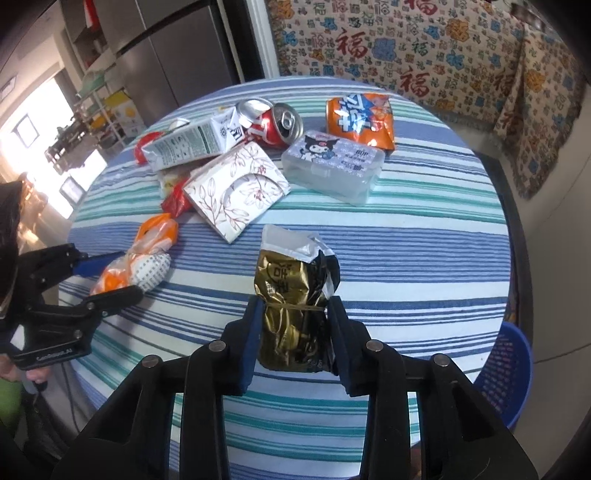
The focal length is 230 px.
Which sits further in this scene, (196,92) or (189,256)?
(196,92)

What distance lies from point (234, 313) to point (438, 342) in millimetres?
155

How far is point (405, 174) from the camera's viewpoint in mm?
214

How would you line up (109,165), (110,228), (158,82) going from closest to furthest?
(110,228) < (109,165) < (158,82)

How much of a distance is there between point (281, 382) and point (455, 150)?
1.076ft

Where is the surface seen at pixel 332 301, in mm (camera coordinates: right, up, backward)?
(19, -26, -110)

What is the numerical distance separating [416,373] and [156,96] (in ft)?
5.00

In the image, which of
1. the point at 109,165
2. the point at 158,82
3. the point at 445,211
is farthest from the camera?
the point at 158,82

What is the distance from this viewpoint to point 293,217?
20.2 cm

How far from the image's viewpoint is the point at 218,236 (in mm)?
204

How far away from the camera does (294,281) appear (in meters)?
0.12

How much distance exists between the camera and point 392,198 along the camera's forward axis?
20.0cm

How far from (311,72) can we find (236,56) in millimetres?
320

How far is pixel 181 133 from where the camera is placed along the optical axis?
0.18 m

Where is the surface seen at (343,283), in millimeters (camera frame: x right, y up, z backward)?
(36, -26, -167)

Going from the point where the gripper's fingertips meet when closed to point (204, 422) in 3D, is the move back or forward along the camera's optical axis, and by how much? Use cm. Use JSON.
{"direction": "back", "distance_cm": 8.6}

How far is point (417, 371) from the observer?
6.5 centimetres

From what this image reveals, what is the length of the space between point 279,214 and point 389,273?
10.8 centimetres

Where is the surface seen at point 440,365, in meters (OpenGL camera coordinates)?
(0.052, -0.042, -0.061)

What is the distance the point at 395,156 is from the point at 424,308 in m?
0.17

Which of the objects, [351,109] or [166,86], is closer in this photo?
[351,109]

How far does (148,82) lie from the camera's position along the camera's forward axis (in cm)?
84.2

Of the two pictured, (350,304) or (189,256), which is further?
(189,256)

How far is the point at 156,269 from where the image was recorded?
0.577 ft

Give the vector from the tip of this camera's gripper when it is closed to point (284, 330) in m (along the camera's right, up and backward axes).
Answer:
(-0.006, -0.004, 0.021)

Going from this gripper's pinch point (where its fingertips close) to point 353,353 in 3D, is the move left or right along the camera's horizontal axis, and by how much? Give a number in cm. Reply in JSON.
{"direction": "right", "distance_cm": 2.0}

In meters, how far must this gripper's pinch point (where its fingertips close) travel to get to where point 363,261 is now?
0.07
